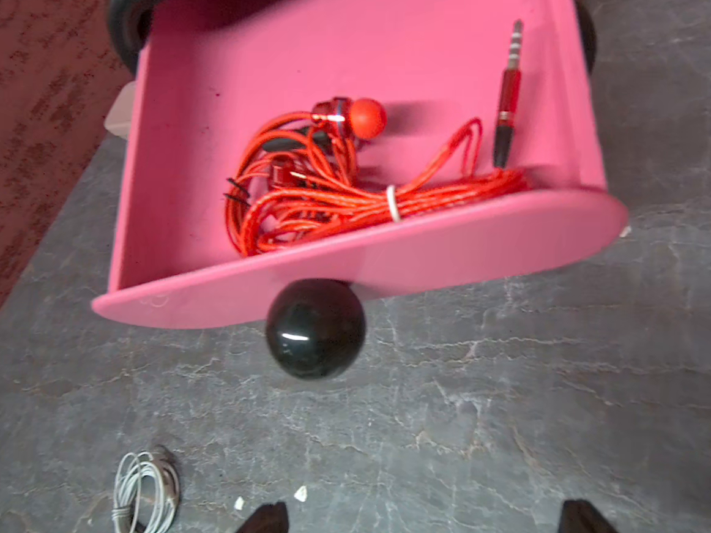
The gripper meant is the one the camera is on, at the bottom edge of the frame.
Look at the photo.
Along the approach direction, how far must the gripper still advance to reach the round black knob, in centimetres? Round it. Spell it out.
four centimetres

Would a move to the left bring the gripper in line with the round black knob? Answer yes or no.
yes

on the wrist cam picture how far up or down is the round black knob from where the fingers aim
(in centimetres) Round it. Spell it out.
three centimetres up

